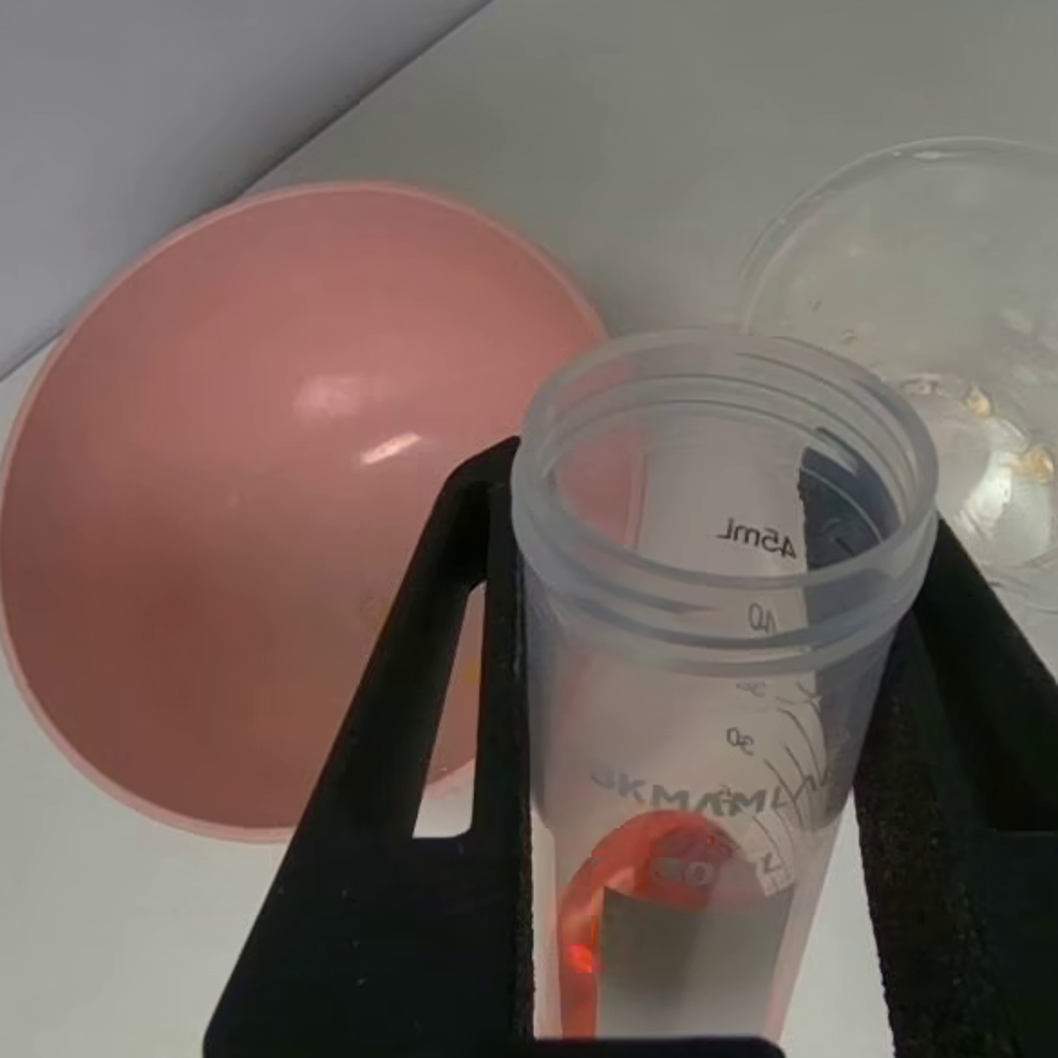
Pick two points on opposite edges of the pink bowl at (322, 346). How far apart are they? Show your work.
Real span: about 14.7 cm
Edges: (69, 753), (423, 192)
Apparent span = sqrt((423 - 69)^2 + (753 - 192)^2) = 663 px
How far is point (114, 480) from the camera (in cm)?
29.6
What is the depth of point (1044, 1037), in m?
0.06
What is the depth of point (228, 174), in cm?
36.4
